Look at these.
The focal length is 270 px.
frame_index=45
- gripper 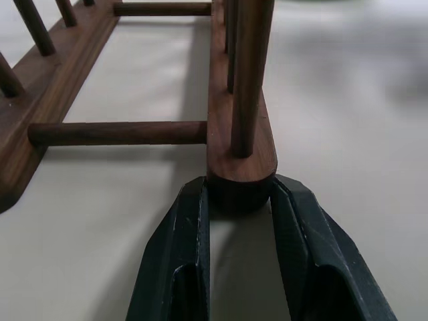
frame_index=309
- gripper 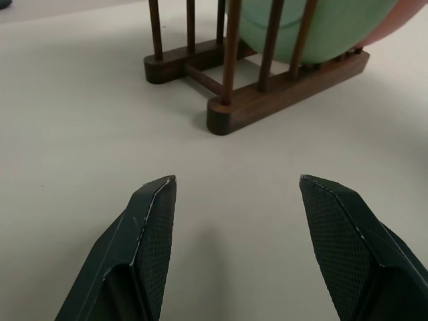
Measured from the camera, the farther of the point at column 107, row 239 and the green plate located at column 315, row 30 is the green plate located at column 315, row 30.
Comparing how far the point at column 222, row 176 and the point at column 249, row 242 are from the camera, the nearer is the point at column 249, row 242.
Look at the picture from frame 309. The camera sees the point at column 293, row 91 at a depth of 22.9 cm.
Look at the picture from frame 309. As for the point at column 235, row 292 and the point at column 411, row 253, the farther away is the point at column 235, row 292.
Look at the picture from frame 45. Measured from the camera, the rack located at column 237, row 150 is 8.8 cm away.
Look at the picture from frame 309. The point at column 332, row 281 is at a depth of 7.7 cm.
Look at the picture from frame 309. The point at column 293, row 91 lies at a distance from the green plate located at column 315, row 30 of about 5.0 cm.
